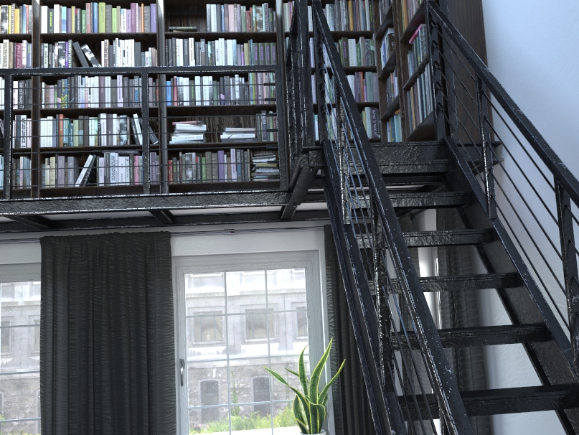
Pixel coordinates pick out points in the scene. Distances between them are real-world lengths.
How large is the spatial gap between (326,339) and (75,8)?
3.13 metres

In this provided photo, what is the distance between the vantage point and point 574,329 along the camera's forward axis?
1.79 metres

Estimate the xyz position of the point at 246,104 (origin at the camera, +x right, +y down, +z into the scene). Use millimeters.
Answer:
(-321, -846, 4767)

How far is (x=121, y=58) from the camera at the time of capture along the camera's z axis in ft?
15.7

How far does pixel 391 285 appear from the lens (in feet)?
5.46

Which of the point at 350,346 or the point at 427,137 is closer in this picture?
the point at 427,137

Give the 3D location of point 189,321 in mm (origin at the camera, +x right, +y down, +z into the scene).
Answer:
(-770, 802, 4963)

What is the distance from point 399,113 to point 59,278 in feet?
8.87

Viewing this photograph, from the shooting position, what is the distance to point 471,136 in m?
3.05

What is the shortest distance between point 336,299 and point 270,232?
0.72 metres

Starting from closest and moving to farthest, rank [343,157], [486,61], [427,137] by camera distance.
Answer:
1. [343,157]
2. [486,61]
3. [427,137]

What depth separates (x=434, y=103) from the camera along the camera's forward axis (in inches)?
118

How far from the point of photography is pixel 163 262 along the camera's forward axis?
477 cm

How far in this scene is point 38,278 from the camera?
491 centimetres

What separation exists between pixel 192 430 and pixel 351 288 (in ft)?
10.0

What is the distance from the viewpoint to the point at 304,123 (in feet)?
9.77

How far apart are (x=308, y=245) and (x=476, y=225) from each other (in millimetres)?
2475

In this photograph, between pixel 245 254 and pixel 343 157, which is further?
pixel 245 254

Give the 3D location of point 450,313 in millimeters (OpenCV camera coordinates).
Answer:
(884, 527, 3468)

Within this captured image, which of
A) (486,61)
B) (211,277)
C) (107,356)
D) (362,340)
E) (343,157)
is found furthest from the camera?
(211,277)

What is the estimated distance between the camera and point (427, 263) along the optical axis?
4640 mm

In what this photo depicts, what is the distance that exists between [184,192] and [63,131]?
3.17 feet

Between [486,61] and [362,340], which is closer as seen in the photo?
[362,340]
